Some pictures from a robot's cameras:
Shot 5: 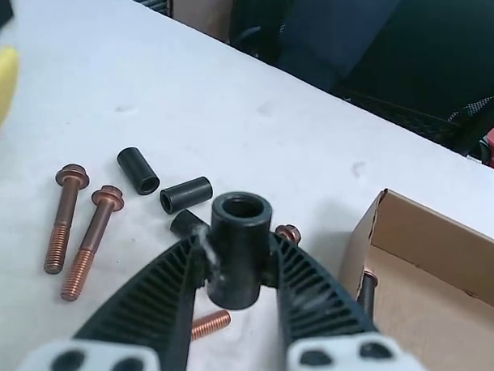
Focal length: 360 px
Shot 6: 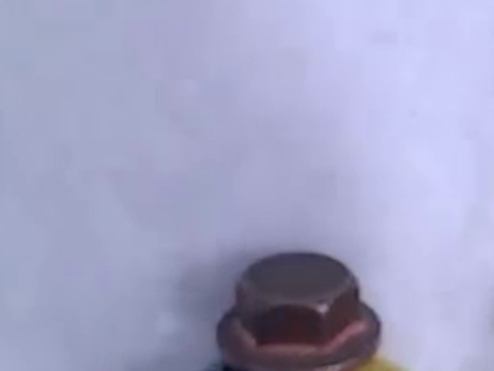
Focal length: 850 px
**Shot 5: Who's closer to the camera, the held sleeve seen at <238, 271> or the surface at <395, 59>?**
The held sleeve seen at <238, 271>.

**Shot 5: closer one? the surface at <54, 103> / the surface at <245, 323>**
The surface at <245, 323>.

